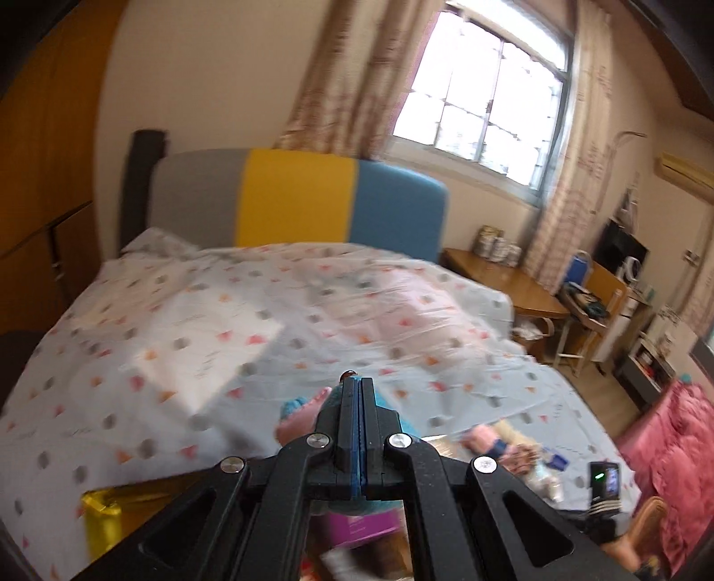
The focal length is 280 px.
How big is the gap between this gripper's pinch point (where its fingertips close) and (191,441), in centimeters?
34.3

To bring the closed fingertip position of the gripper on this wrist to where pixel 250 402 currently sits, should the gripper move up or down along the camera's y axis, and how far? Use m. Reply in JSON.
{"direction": "down", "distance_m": 0.117}

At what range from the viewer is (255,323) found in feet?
1.836

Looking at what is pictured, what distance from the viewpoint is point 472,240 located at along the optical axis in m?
1.391

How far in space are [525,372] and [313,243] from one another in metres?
0.785

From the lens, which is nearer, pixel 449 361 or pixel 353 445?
pixel 353 445

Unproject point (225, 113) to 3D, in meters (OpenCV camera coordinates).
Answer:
(-0.536, -0.819, 0.823)

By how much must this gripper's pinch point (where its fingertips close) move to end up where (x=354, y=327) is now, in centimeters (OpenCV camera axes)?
(0.0, 0.5, 54.4)

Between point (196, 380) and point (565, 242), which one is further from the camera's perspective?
point (565, 242)

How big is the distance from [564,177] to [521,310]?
2.905 ft

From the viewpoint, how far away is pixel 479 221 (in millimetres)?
1333

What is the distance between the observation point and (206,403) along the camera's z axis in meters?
0.384

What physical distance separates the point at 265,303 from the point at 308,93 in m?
0.856

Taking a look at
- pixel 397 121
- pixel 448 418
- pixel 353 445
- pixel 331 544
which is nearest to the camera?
pixel 353 445

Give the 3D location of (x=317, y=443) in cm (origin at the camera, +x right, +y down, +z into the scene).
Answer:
(-1.1, 3.8, 7.3)

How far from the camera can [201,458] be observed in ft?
1.005

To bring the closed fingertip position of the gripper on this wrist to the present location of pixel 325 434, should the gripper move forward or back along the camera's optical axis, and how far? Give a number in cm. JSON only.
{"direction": "back", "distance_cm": 5.4}

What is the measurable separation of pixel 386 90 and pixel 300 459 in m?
1.119

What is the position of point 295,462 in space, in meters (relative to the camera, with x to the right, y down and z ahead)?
(-0.016, 0.040, 0.063)

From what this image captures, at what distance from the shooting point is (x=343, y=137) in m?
0.923

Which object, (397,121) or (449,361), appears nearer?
(449,361)

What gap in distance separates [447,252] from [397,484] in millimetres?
1378

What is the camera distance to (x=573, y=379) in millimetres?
1511

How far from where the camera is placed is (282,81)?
2.621ft

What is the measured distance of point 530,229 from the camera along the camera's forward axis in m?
1.391

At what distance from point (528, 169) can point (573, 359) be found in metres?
1.456

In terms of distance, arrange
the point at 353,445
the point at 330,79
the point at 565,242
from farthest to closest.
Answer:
the point at 565,242, the point at 330,79, the point at 353,445
